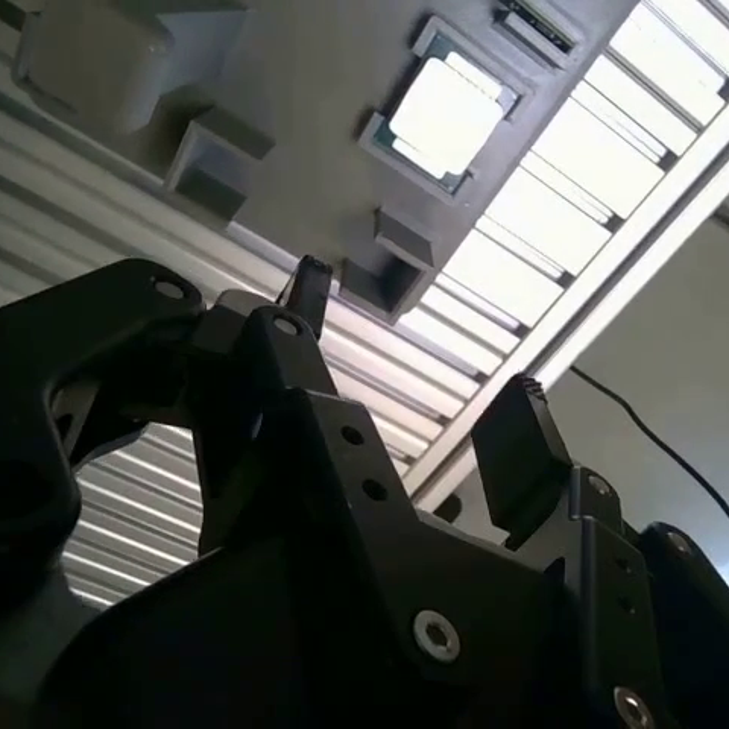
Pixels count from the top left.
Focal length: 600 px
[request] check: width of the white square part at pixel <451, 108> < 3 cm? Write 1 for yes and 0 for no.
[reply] 0
